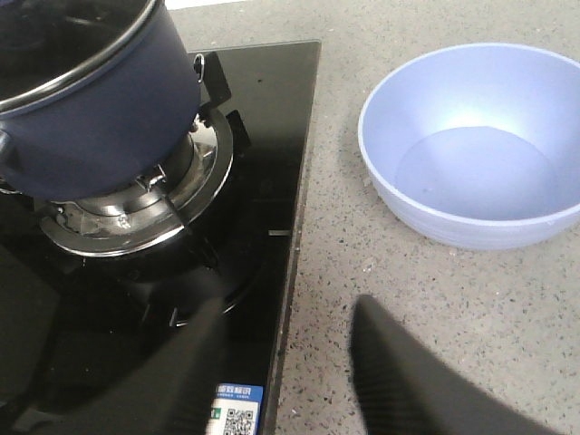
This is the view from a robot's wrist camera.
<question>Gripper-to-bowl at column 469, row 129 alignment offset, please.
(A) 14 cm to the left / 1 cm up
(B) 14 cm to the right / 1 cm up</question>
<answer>(B) 14 cm to the right / 1 cm up</answer>
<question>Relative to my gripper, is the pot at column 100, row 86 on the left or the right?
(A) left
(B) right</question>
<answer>(A) left</answer>
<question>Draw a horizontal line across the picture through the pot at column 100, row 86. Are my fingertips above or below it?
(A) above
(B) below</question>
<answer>(B) below</answer>
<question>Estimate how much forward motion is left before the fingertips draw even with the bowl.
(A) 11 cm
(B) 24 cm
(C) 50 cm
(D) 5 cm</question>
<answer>(B) 24 cm</answer>
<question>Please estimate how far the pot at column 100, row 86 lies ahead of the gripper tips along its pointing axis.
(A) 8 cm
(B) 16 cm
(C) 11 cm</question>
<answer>(B) 16 cm</answer>
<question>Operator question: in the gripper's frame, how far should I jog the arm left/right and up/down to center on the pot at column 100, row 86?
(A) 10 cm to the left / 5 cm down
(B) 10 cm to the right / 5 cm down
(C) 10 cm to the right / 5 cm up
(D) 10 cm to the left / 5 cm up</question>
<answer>(D) 10 cm to the left / 5 cm up</answer>
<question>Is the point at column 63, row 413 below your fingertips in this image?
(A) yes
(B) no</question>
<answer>(A) yes</answer>
